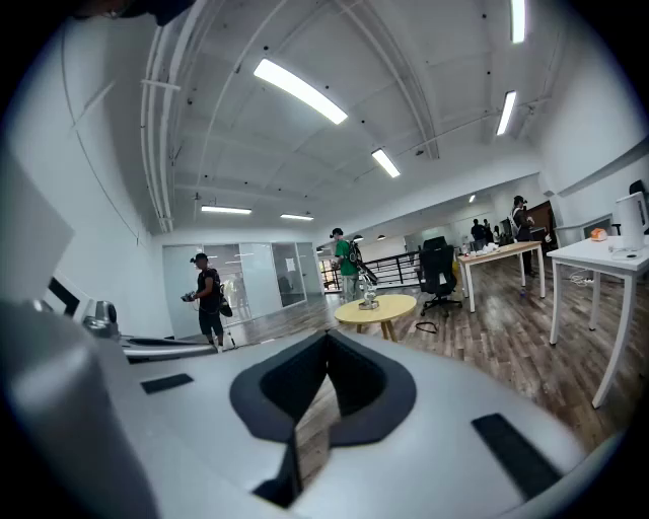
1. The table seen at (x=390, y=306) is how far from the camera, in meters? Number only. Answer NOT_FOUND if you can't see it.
0.97
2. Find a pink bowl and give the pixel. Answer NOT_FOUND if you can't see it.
NOT_FOUND
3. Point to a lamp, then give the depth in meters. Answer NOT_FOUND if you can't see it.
(x=369, y=296), 0.97m
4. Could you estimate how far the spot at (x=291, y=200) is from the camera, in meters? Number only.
4.86
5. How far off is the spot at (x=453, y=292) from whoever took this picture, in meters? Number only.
2.53
